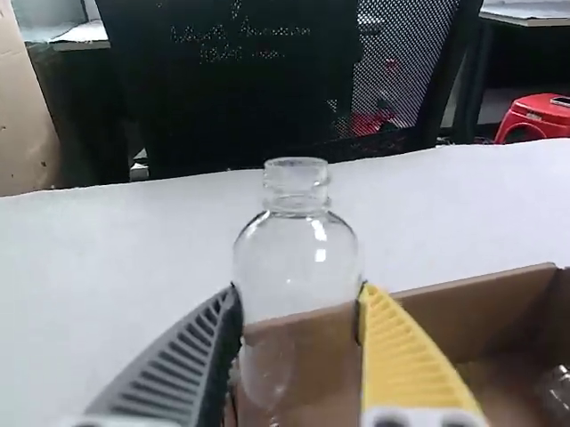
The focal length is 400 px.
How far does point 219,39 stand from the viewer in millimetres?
481

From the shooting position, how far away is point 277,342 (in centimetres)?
11.4

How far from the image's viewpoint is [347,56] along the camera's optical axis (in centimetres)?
52.0

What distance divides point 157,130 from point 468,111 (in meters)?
1.80

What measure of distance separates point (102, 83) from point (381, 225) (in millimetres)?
1435

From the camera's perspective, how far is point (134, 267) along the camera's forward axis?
272 millimetres

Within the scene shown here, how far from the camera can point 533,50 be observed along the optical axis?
5.717ft

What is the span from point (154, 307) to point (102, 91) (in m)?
1.45

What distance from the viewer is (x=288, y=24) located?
0.48 metres

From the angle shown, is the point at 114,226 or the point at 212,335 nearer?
the point at 212,335

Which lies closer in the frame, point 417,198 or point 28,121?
point 417,198

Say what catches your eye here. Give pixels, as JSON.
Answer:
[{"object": "clear bottle", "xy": [297, 258]}]

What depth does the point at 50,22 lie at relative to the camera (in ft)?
5.00

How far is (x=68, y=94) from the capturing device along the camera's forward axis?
1.41 m

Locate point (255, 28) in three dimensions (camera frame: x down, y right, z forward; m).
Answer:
(-0.223, -0.035, 0.481)

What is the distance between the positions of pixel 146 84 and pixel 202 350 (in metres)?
0.47

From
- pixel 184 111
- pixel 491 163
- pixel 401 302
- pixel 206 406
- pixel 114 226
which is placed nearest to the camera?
pixel 206 406

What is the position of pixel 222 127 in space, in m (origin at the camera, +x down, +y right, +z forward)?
(-0.120, -0.085, 0.549)
